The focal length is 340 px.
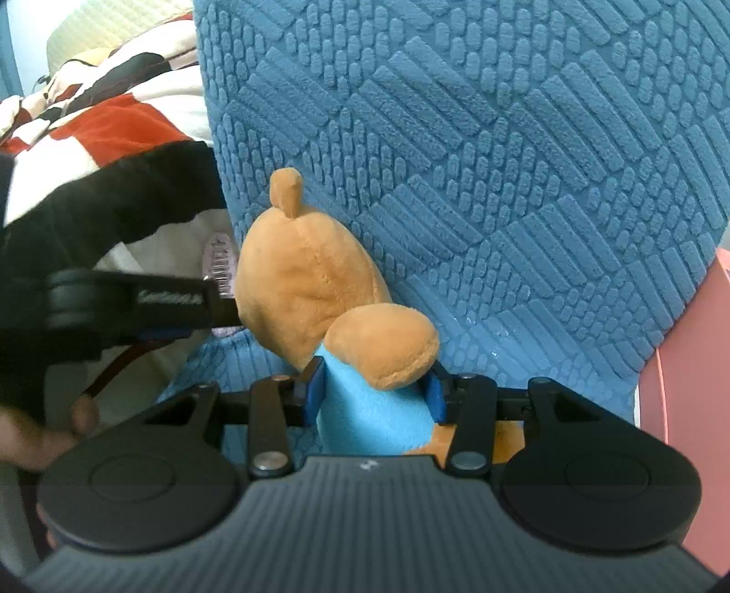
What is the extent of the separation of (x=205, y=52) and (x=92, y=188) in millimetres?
125

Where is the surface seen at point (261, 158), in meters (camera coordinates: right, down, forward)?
(-0.074, -0.088, 0.213)

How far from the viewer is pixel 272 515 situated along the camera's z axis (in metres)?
0.043

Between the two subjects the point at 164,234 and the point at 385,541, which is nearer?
the point at 385,541

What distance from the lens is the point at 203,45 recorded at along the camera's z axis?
6.26 inches

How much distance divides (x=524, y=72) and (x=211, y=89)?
18.8 cm

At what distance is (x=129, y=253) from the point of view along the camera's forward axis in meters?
0.196

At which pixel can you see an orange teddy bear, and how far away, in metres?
(300,269), 0.134 metres

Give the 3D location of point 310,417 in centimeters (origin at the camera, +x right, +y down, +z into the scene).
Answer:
(-1.8, 4.0, 9.6)

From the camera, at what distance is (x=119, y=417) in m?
0.199

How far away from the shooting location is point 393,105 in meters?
0.160

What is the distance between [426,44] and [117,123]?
261 mm

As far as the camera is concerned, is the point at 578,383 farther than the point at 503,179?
Yes

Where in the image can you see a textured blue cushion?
[502, 159]

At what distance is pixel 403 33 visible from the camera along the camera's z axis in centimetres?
13.1

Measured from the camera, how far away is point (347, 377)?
0.117m

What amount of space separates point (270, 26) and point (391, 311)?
174 millimetres

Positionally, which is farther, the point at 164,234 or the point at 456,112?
the point at 164,234

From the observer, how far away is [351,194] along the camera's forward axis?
0.210m
